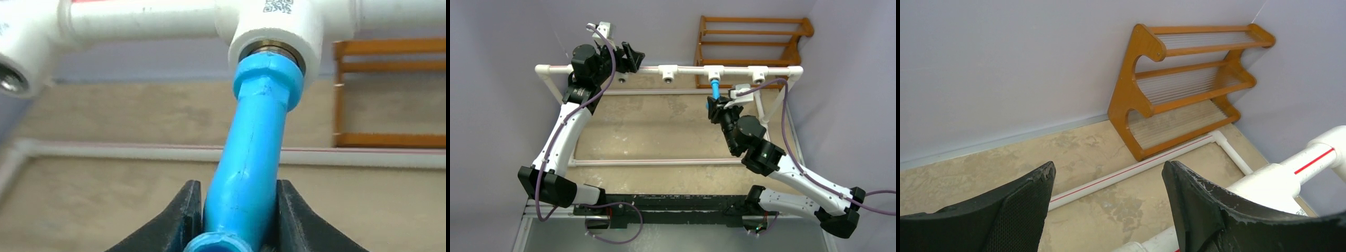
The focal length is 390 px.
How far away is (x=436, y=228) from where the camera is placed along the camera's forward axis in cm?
46.6

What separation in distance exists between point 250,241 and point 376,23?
11.2cm

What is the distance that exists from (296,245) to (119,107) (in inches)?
29.33

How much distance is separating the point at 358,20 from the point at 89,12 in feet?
0.443

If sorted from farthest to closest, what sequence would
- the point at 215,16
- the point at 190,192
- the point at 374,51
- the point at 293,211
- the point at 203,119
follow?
the point at 203,119, the point at 374,51, the point at 215,16, the point at 190,192, the point at 293,211

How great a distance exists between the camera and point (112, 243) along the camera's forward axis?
57.7 cm

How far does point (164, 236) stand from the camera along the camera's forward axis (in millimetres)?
92

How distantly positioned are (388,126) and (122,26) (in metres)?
0.494

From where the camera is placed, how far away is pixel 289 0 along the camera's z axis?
165mm

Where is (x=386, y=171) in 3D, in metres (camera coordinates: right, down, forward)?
(0.231, 0.064, 0.538)

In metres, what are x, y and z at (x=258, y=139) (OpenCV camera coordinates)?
(0.012, 0.005, 0.129)

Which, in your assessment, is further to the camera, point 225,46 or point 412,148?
point 225,46

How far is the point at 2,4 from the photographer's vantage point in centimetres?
22.6

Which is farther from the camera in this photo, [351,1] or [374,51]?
[374,51]

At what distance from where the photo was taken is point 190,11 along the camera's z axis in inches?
7.50

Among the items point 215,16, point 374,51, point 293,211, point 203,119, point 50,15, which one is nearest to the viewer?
point 293,211

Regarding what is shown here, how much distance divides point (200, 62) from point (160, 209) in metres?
0.317

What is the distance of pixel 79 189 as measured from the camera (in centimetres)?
66.7

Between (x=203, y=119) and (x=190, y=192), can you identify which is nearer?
(x=190, y=192)

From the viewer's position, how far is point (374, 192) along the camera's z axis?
0.522 meters

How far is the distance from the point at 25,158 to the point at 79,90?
192 mm

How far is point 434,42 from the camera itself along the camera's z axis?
0.470 metres

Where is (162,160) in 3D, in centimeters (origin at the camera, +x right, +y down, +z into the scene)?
(-10.0, 5.8, 66.3)
